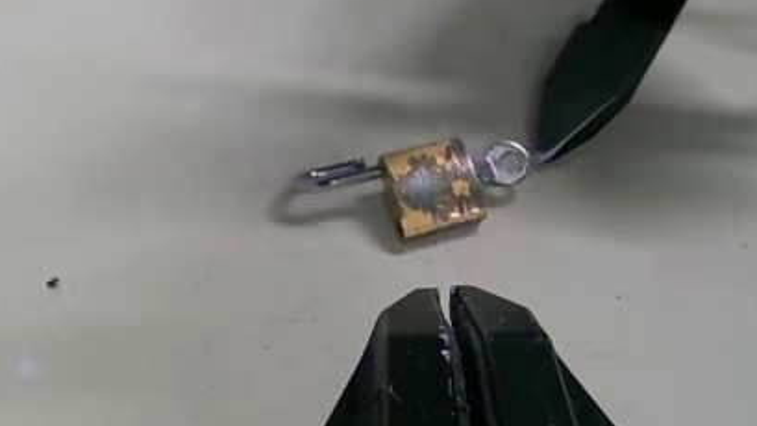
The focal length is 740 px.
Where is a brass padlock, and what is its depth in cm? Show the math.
Pixel: (434, 182)
Opposite edges: (406, 150), (424, 235)
Apparent span = sqrt((424 - 406)^2 + (235 - 150)^2) = 87 px
True span ≈ 2.3 cm
Distance = focal length * true span / apparent span = 740 * 2.3 / 87 = 19.6 cm
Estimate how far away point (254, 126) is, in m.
0.214
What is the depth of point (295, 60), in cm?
23.2
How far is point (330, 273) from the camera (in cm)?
18.1
